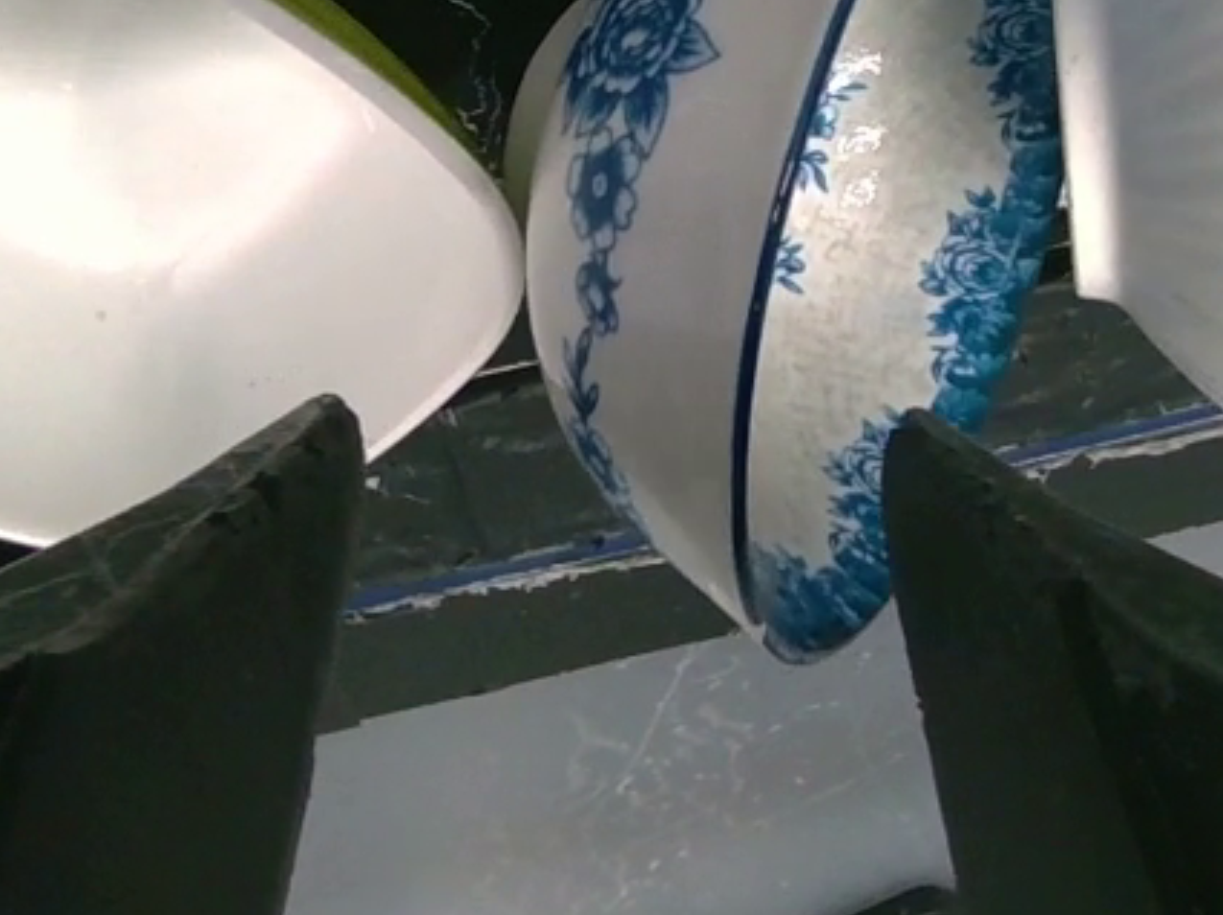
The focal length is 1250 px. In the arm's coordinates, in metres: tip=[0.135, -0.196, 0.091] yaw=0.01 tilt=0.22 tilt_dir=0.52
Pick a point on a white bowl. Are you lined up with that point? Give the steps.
White bowl: pixel (1, 214)
Spot straight below the gripper: (616, 424)
Offset right in the picture ≈ -0.084 m
Offset up in the picture ≈ -0.009 m, after correcting for the viewing angle (in raw pixels, the point is above the landing spot)
Picture right, in the arm's axes = (cos(yaw), sin(yaw)) = (cos(0.01), sin(0.01)) = (1.000, 0.010)
Picture up, in the arm's axes = (-sin(yaw), cos(yaw)) = (-0.010, 1.000)
Move = offset right × picture right + offset up × picture up = -0.084 × (1.000, 0.010) + (-0.009) × (-0.010, 1.000) = (-0.084, -0.010) m
Goal = tip + move = (0.135, -0.196) + (-0.084, -0.010) = (0.051, -0.206) m
Length of the move = √((-0.084)² + (-0.010)²) = 0.085 m
Lined up (within 0.02 m)? 0.085 ≥ 0.02, so no
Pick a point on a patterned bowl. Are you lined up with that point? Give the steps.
Patterned bowl: pixel (789, 122)
Spot straight below the gripper: (616, 424)
Offset right in the picture ≈ 0.017 m
Offset up in the picture ≈ 0.044 m
Picture right, in the arm's axes = (cos(yaw), sin(yaw)) = (cos(0.01), sin(0.01)) = (1.000, 0.010)
Picture up, in the arm's axes = (-sin(yaw), cos(yaw)) = (-0.010, 1.000)
Move = offset right × picture right + offset up × picture up = 0.017 × (1.000, 0.010) + 0.044 × (-0.010, 1.000) = (0.017, 0.044) m
Goal = tip + move = (0.135, -0.196) + (0.017, 0.044) = (0.152, -0.152) m
Length of the move = √(0.017² + 0.044²) = 0.047 m
Lined up (within 0.02 m)? 0.047 ≥ 0.02, so no
